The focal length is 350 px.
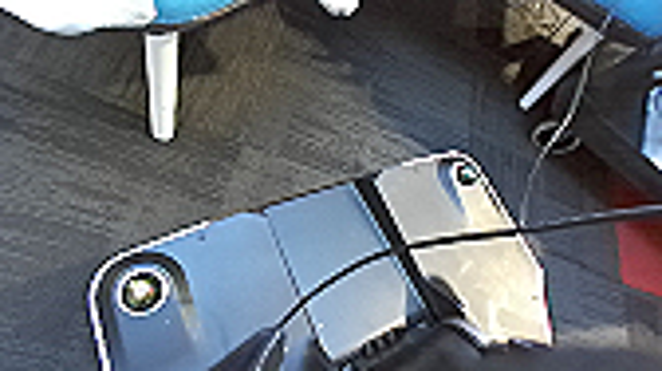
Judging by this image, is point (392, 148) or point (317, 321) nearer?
point (317, 321)

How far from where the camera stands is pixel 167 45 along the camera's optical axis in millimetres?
565

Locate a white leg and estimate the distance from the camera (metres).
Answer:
(159, 84), 0.624 metres

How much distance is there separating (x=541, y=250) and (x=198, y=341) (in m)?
1.075

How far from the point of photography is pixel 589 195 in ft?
4.214

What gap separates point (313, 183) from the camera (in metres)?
0.850

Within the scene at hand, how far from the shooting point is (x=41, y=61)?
0.687m

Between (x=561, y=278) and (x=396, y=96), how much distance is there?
768 mm

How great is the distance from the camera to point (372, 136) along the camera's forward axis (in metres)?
0.958

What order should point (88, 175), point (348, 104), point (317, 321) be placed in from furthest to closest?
point (348, 104), point (88, 175), point (317, 321)

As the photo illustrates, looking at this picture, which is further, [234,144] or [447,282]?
[234,144]

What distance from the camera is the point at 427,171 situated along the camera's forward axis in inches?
24.76

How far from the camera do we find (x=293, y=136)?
33.99 inches

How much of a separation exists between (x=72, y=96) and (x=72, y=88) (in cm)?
1.7

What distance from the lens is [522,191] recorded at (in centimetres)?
114.1

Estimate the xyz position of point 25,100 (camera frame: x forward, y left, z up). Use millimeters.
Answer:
(659, 566, 178)

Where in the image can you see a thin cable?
[561,132]

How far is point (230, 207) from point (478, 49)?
104.7cm

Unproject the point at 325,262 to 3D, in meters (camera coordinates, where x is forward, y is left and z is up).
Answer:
(0.531, 0.002, -0.101)
